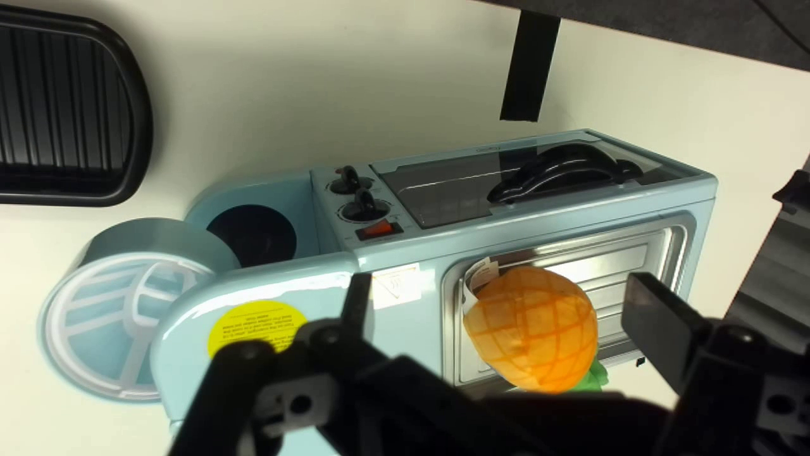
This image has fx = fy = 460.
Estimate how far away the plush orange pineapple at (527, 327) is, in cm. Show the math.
True size ≈ 9.4 cm
Endpoints: (462, 317), (598, 338)
Size in pixels = sqrt((598 - 462)^2 + (338 - 317)^2) = 138 px
Distance from the camera = focal length * true size / size in pixels = 460 * 9.4 / 138 = 31.3 cm
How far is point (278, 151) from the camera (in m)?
0.47
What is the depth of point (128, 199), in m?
0.44
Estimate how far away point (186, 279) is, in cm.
32.1
